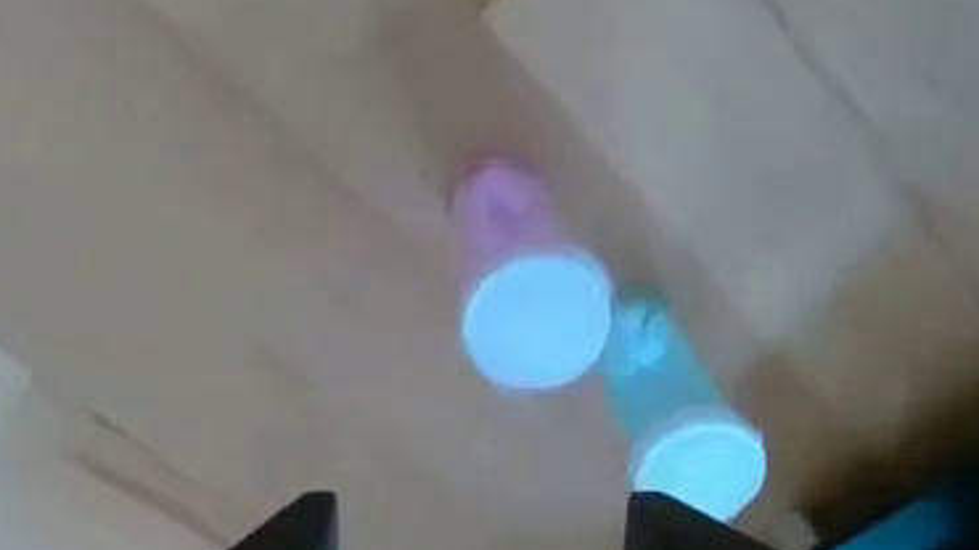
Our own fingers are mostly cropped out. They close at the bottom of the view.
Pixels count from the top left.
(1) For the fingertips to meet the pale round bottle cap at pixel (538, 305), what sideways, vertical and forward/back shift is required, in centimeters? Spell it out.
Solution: one centimetre right, one centimetre up and five centimetres forward
